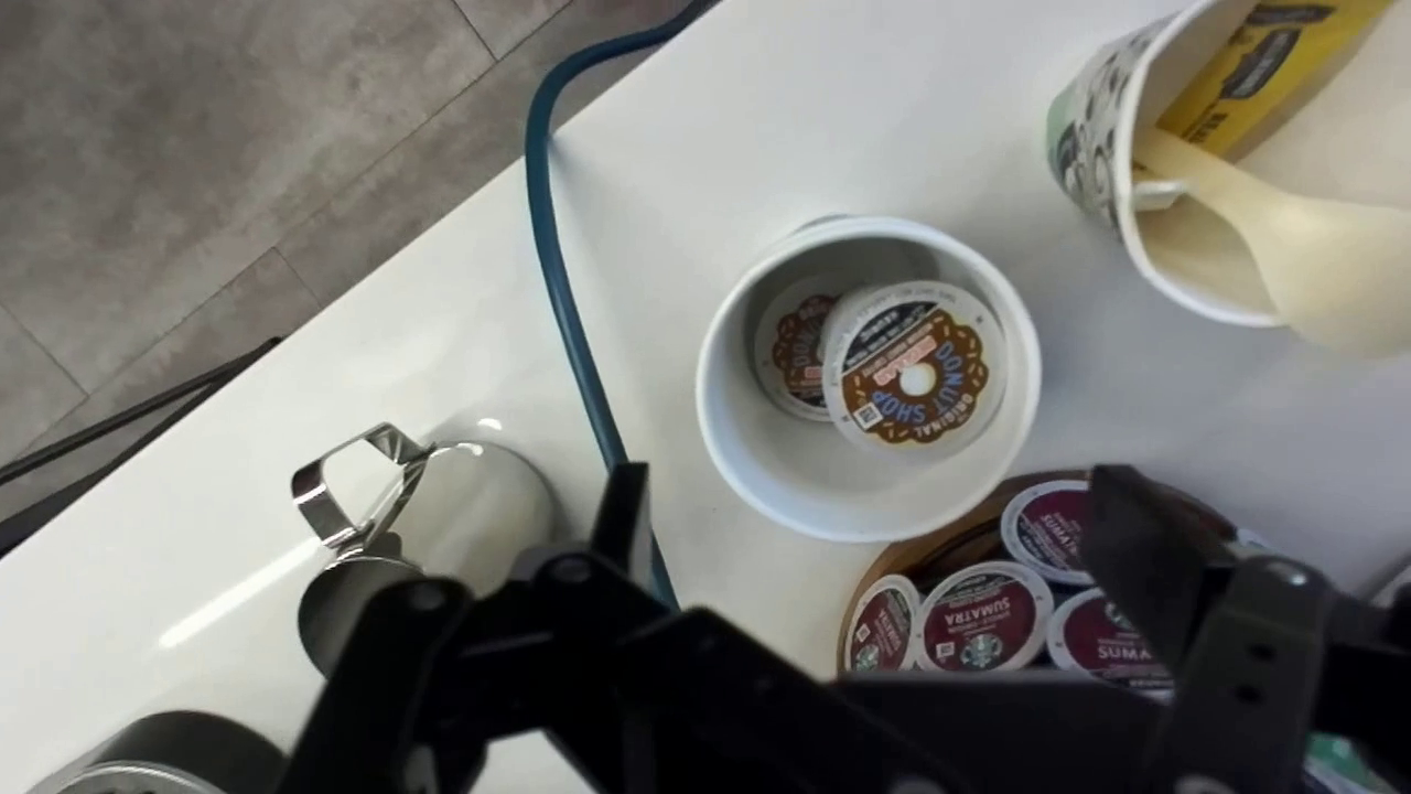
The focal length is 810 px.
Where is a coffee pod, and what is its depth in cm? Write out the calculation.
Position in the image: (987, 610)
Edge pixels: (921, 617), (1048, 617)
Size in pixels = 1048 - 921 = 127 px
Physical size ~ 4.5 cm
Depth = focal length * physical size / size in pixels = 810 * 4.5 / 127 = 28.7 cm
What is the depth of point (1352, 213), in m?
0.201
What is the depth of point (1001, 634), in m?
0.267
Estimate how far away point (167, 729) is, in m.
0.419
